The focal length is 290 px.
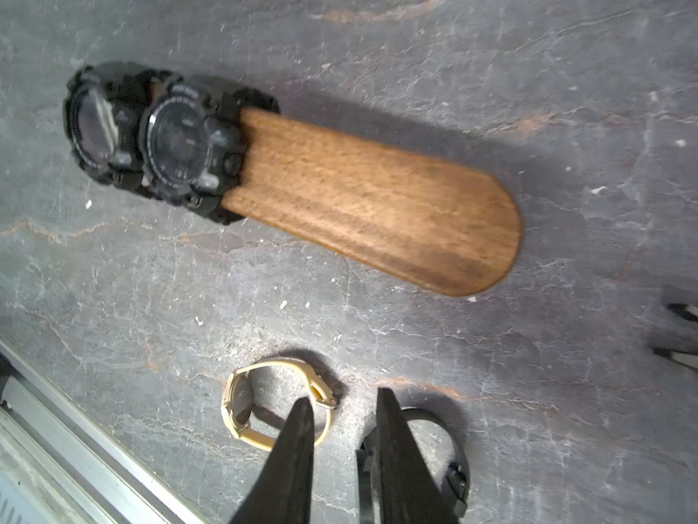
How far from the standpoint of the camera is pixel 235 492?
21.8 centimetres

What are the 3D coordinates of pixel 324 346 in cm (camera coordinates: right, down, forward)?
(-1.8, 5.7, 21.2)

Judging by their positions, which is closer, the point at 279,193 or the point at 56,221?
the point at 279,193

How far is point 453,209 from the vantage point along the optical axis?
11.8cm

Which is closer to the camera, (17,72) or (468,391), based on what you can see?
(468,391)

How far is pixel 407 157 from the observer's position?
121mm

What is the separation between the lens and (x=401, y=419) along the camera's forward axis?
0.087m

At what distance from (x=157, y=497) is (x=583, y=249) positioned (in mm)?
351

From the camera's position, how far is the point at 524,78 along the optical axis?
0.197 m

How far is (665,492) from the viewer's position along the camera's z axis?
165mm

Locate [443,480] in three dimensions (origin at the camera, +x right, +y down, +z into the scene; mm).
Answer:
(57, 124, 185)

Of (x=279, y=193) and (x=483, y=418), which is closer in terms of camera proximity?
(x=279, y=193)

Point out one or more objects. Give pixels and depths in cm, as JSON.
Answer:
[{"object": "tan watch", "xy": [238, 404], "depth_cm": 19.9}]

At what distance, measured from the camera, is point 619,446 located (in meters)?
0.171

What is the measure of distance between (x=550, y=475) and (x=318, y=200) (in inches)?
7.76

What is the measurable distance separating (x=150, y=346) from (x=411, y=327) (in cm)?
21.8

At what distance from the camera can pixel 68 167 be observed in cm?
28.7

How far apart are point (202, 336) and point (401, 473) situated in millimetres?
211
